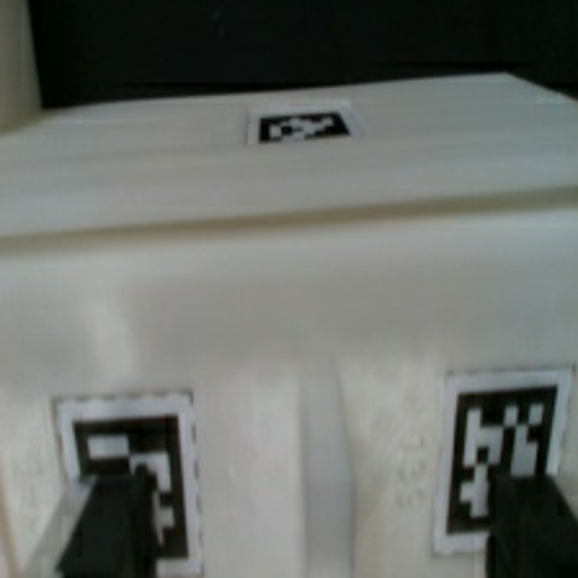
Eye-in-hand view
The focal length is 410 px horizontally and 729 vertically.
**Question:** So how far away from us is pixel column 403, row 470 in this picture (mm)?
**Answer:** about 81 millimetres

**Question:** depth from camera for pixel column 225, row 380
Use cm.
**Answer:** about 7.4 centimetres

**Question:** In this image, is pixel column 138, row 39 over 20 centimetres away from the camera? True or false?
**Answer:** false

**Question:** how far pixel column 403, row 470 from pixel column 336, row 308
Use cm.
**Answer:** about 2.5 centimetres

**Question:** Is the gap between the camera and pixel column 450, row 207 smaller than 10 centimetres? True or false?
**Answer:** true

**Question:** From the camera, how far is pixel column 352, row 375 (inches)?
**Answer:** about 3.0 inches

